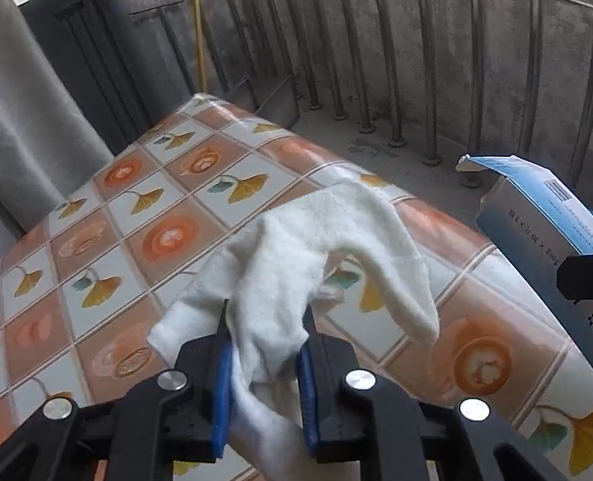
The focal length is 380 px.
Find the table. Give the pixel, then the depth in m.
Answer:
[120,222], 0.422 m

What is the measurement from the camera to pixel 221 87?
1564mm

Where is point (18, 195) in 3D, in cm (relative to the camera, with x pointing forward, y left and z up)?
(66.5, 62.0, 9.4)

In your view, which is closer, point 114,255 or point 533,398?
point 533,398

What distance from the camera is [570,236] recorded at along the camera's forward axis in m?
0.151

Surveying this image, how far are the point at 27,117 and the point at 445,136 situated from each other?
1.188 metres

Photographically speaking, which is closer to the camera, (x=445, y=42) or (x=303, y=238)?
(x=303, y=238)

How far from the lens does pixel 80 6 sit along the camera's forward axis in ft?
2.057

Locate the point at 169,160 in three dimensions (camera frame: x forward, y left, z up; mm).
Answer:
(497, 178, 112)

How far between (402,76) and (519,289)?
38.03 inches

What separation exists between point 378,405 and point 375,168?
3.690 ft

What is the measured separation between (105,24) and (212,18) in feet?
2.727

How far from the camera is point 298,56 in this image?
1.371 meters

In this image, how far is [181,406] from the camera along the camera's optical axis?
7.1 cm

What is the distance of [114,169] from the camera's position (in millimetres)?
517

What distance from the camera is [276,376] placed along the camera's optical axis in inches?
3.58

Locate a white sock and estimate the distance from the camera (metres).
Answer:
[315,252], 0.117 metres

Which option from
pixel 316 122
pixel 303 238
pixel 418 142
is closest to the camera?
pixel 303 238

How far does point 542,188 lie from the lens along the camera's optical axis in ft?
0.563
